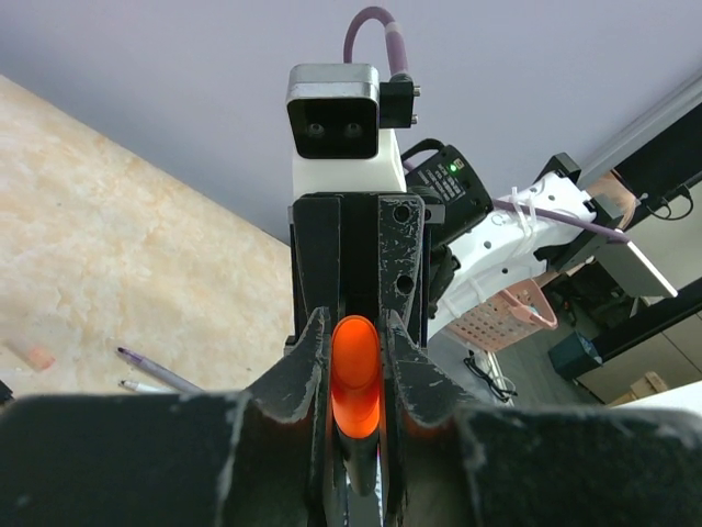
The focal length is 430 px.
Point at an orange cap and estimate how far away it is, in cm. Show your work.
Position in the image: (354, 339)
Edge pixels: (355, 315), (355, 437)
Apparent size = 437 - 315 = 122 px
Physical size ~ 3.9 cm
Distance = focal length * physical size / apparent size = 430 * 3.9 / 122 = 13.7 cm
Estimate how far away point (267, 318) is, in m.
0.62
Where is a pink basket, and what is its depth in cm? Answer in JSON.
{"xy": [518, 312], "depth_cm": 93.9}
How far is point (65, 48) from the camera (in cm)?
59.1
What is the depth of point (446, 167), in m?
0.29
